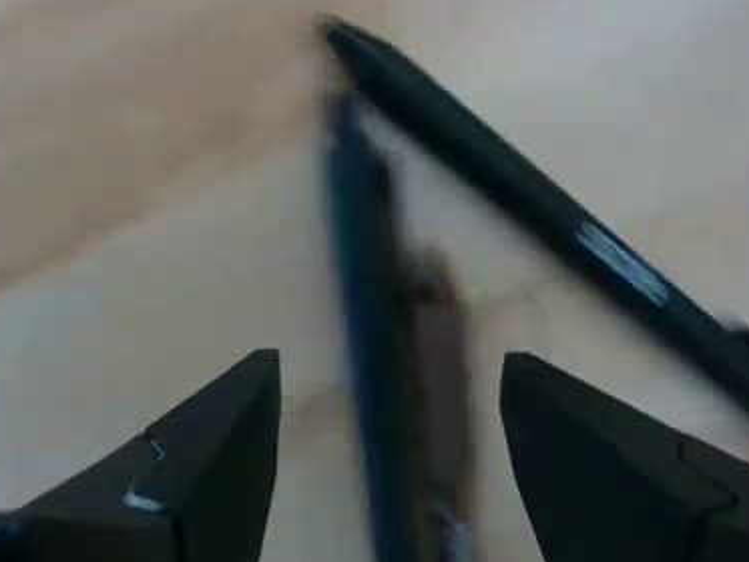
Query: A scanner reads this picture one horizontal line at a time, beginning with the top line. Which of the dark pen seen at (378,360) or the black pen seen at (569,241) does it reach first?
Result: the black pen
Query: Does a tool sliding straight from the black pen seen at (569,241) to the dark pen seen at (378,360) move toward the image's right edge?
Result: no
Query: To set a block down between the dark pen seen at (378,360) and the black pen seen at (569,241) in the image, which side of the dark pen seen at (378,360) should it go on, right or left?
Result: right
